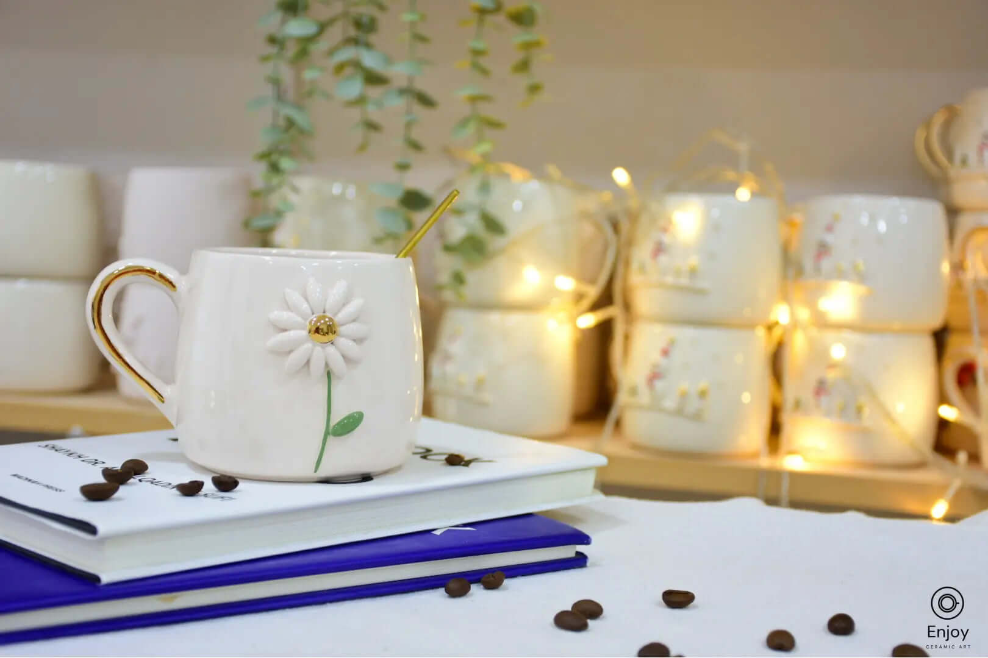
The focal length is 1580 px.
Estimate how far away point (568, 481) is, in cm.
59.3
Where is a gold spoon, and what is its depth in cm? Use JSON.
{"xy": [427, 224], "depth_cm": 59.5}
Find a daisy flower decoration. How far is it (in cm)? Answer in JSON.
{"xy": [319, 329], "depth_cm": 55.0}
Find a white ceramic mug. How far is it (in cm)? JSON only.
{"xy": [282, 358], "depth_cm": 55.3}
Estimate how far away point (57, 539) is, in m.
0.49
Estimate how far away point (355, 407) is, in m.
0.56
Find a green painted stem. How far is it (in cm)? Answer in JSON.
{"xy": [327, 419], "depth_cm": 55.6}
